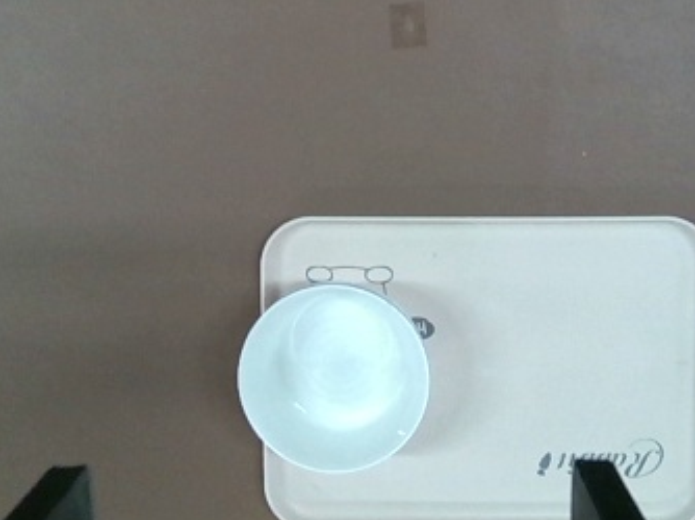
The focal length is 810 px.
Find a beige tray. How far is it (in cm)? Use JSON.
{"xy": [631, 288], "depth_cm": 54.9}
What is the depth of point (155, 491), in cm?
56.7
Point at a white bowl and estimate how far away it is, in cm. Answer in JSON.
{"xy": [329, 381], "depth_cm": 54.1}
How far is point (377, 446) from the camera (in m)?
0.513
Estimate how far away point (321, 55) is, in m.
0.548
